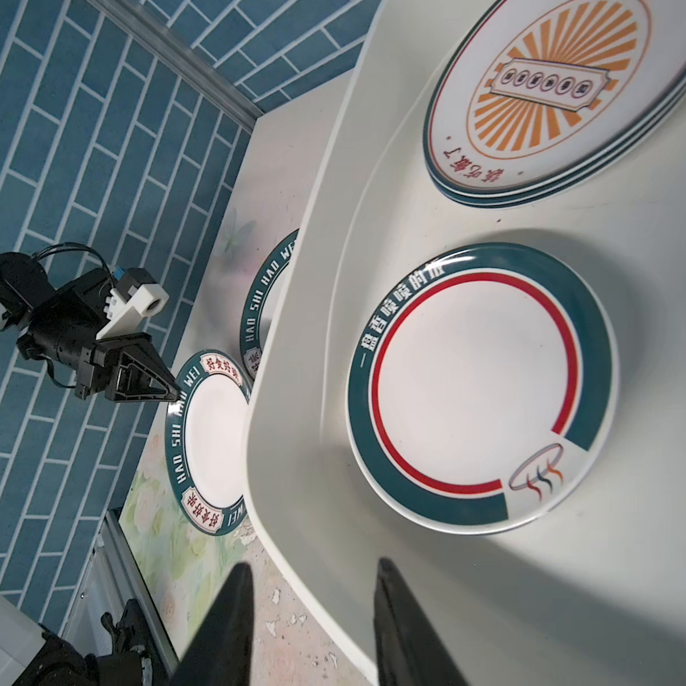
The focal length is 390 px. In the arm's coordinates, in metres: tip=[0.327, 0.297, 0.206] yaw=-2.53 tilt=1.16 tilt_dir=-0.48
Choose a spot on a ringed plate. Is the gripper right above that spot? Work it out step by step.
Ringed plate: pixel (478, 381)
Going straight down, the gripper lands at: (548, 574)
Error right in the picture ≈ -0.008 m
Error up in the picture ≈ 0.105 m
Picture right, in the arm's axes = (cos(yaw), sin(yaw)) = (cos(-2.53), sin(-2.53)) = (-0.819, -0.574)
Picture up, in the arm's axes = (-sin(yaw), cos(yaw)) = (0.574, -0.819)
Move = error right · picture right + error up · picture up = -0.008 · (-0.819, -0.574) + 0.105 · (0.574, -0.819) = (0.067, -0.081) m
Goal = tip + move = (0.327, 0.297) + (0.067, -0.081) = (0.394, 0.216) m
Length of the move = √(0.067² + (-0.081)²) = 0.105 m
Lined up (within 0.02 m)? 0.105 ≥ 0.02, so no
